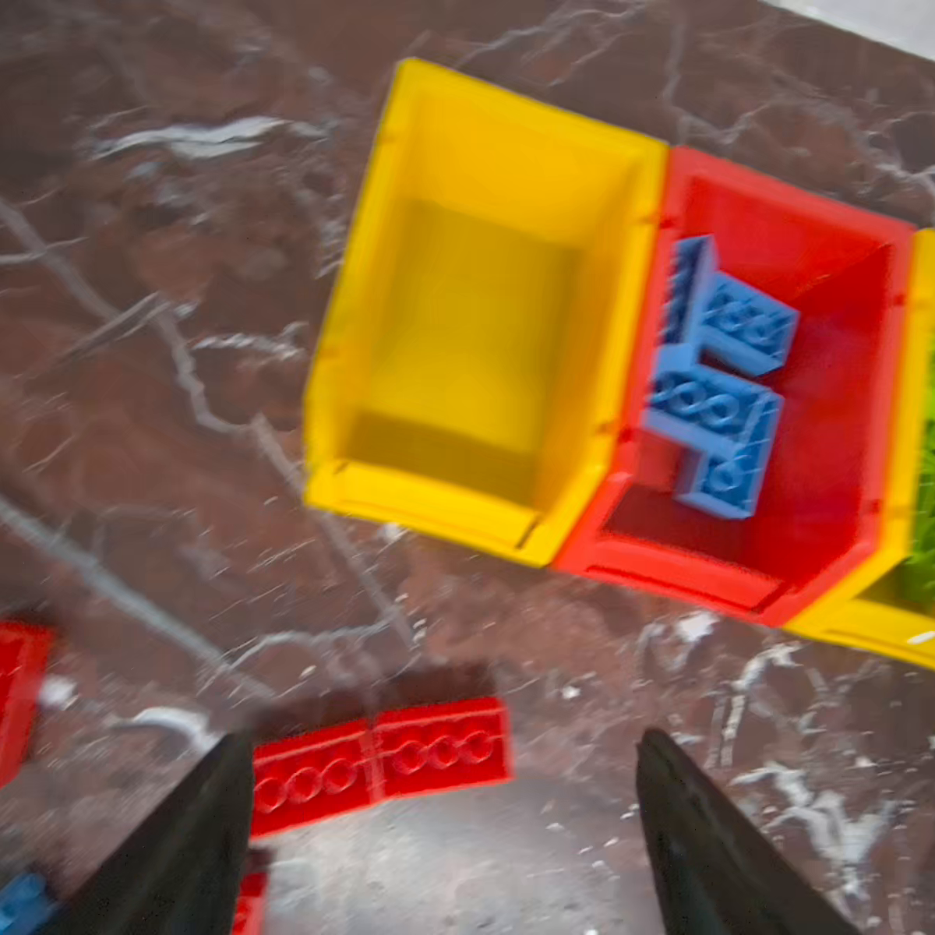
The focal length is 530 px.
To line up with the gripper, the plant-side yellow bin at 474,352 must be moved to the left in this image.
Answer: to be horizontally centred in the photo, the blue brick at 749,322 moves left.
